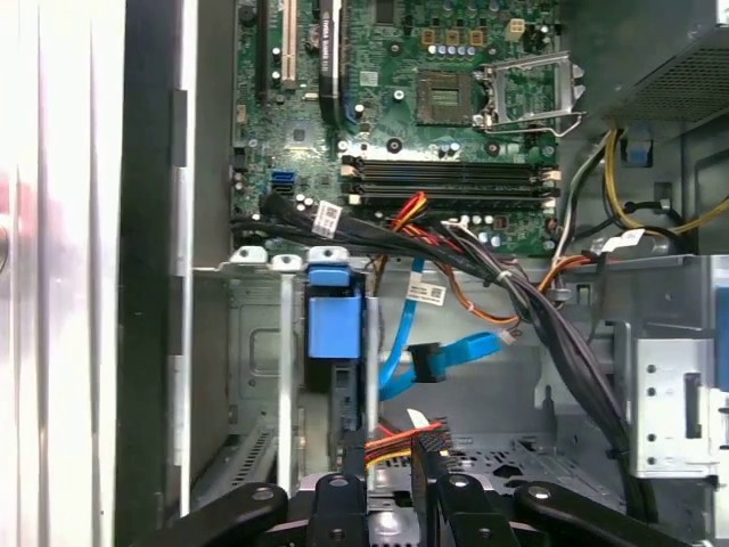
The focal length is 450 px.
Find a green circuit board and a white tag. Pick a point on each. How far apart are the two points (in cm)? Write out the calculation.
Green circuit board: at (453, 37), depth ~ 33.7 cm
White tag: at (327, 213), depth ~ 25.9 cm
Offset across the image ~ 16.9 cm
Depth offset = 33.7 - 25.9 = 7.8 cm
Straight-line distance = sqrt(offset across the image**2 + depth offset**2) = sqrt(16.9**2 + 7.8**2) = 18.6 cm
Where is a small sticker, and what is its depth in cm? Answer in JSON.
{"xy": [368, 79], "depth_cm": 34.0}
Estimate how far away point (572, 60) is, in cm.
33.0
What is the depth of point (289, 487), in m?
0.194
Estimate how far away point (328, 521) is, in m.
0.094
